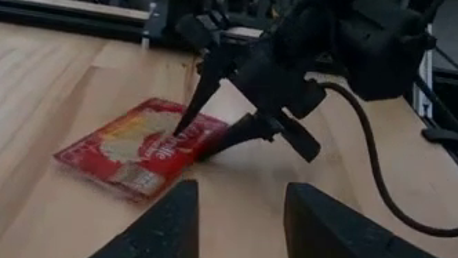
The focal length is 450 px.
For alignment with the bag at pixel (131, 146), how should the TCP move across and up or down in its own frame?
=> left by 8.5 centimetres, down by 11.3 centimetres
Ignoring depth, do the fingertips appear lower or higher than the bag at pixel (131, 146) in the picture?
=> lower
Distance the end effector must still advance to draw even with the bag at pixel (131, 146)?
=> 30.6 centimetres
